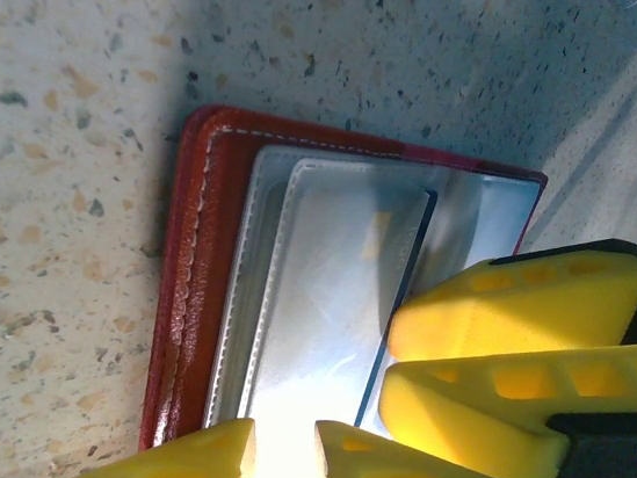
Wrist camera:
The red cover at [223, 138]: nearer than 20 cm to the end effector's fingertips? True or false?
true
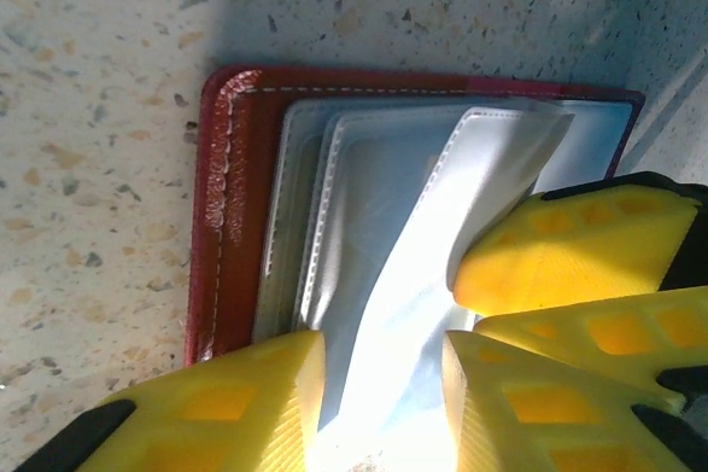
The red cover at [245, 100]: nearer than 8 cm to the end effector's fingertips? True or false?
true
